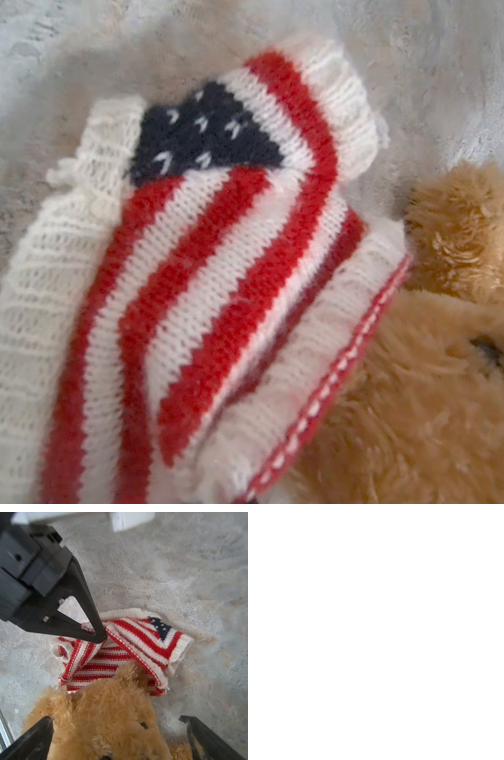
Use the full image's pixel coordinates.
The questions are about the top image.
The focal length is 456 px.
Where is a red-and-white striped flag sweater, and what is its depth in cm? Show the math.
Pixel: (190, 289)
Edge pixels: (11, 258), (315, 427)
Apparent size = sqrt((315 - 11)^2 + (427 - 258)^2) = 348 px
Real size ≈ 7.1 cm
Distance = focal length * real size / apparent size = 456 * 7.1 / 348 = 9.3 cm
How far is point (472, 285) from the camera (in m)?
0.187
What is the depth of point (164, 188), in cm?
10.2
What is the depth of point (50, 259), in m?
0.098
